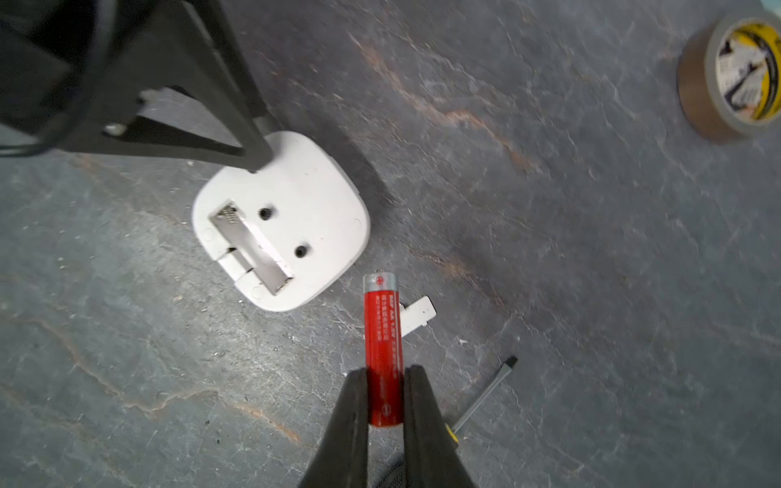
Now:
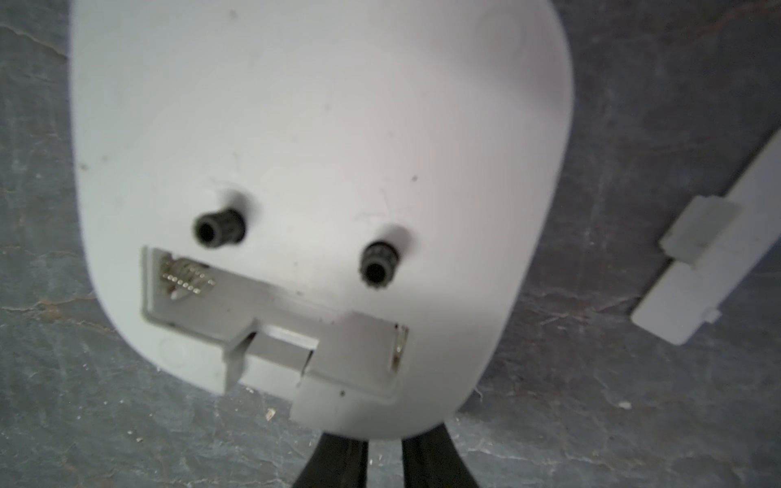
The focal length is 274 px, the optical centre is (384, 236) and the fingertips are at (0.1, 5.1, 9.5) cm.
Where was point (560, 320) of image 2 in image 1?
[341, 324]
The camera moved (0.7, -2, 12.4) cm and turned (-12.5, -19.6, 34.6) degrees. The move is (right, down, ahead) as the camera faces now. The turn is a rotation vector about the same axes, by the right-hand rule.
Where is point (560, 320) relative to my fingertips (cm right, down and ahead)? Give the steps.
Match in image 1: (341, 324)
Lens distortion: small, but non-square pixels can throw off triangulation
Estimated depth: about 8.7 cm
Right of the camera: about 5.6 cm
Down from the camera: about 2.5 cm
From the fingertips = (right, down, depth) - fingertips = (5.6, 2.5, 8.7) - (0.1, 5.1, 9.5) = (5.5, -2.6, -0.8) cm
If I closed now, would that point be between the fingertips? no
